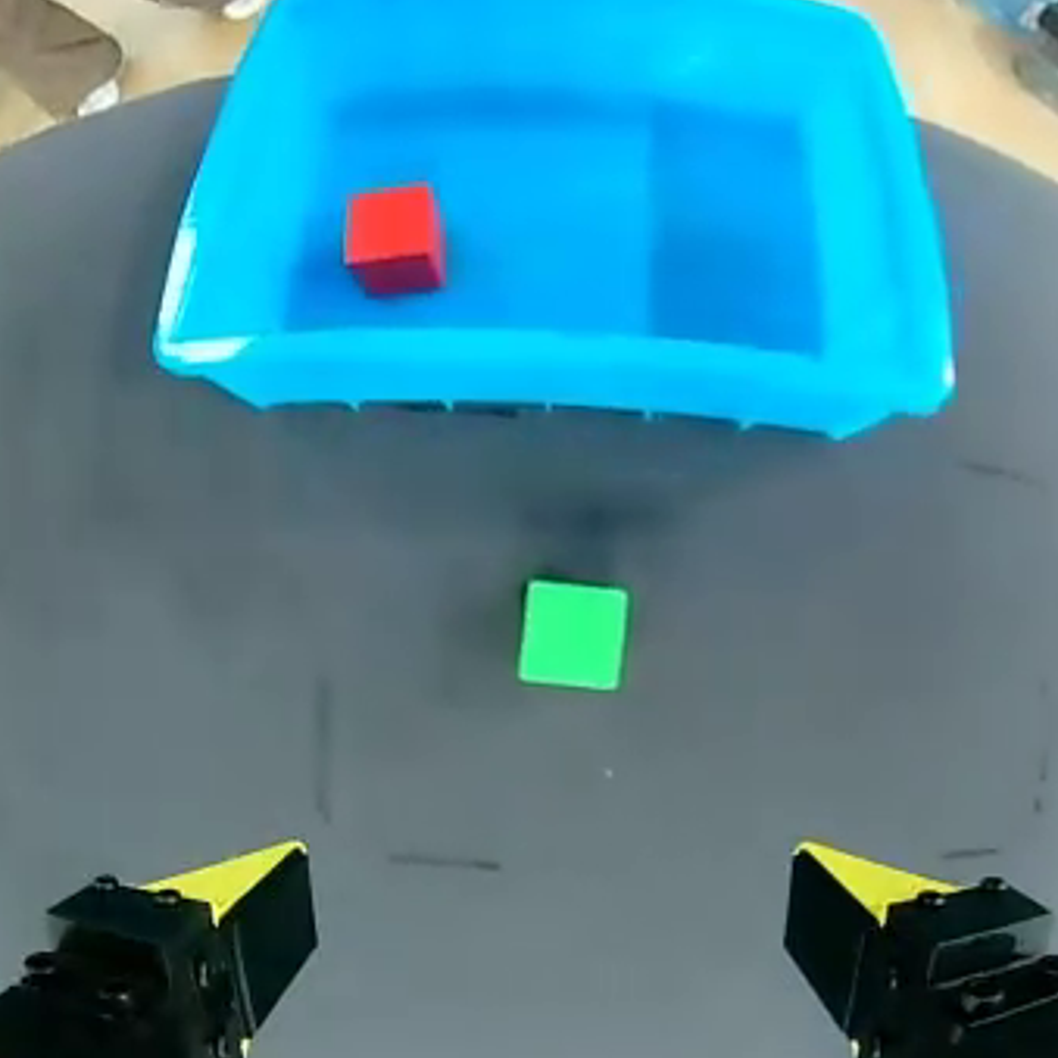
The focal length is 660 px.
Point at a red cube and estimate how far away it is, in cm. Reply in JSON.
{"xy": [394, 232], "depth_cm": 18.4}
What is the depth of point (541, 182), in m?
0.214
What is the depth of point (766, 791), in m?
0.230
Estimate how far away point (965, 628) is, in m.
0.229
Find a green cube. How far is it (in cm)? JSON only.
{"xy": [572, 635], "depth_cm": 19.7}
